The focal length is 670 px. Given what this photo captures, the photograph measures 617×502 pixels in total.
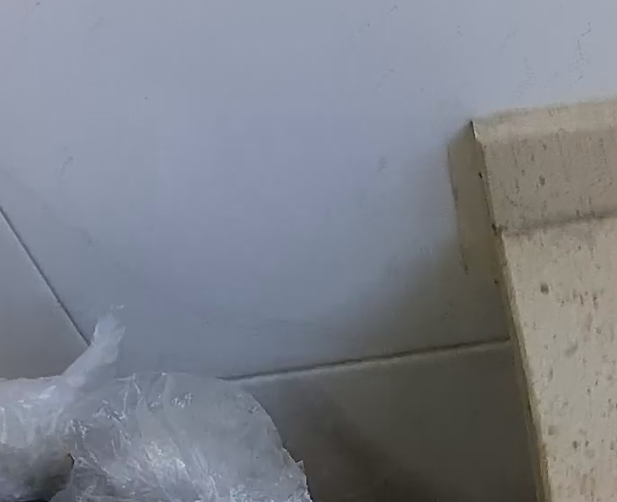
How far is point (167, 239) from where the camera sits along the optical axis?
0.960 feet

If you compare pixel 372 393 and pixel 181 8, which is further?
pixel 372 393

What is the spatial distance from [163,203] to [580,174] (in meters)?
0.167

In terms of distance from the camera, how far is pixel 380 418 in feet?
1.158

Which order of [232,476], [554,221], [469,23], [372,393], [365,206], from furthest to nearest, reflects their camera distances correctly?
1. [372,393]
2. [365,206]
3. [554,221]
4. [469,23]
5. [232,476]

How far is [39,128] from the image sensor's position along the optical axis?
0.261 m

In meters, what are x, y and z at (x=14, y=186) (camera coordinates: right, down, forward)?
(-0.127, -0.032, 0.279)

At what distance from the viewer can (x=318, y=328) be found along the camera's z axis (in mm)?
319

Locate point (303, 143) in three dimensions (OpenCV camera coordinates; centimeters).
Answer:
(-0.1, -4.2, 26.0)

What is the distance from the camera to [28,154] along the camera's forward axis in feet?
0.884

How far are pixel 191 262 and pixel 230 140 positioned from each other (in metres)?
0.066

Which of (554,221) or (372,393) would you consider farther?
(372,393)

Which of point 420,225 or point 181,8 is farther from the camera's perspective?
point 420,225

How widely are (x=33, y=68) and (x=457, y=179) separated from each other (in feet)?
0.561

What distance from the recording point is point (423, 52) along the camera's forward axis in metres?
0.234

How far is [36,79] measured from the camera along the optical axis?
0.247 meters

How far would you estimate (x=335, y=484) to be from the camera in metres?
0.394

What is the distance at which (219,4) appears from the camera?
0.228 metres

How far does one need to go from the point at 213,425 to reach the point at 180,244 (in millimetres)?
161

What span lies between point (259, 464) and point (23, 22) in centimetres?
19.1

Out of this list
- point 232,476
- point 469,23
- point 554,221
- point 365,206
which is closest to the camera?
point 232,476

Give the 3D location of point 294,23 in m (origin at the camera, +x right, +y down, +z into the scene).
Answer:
(-0.004, -0.081, 0.231)
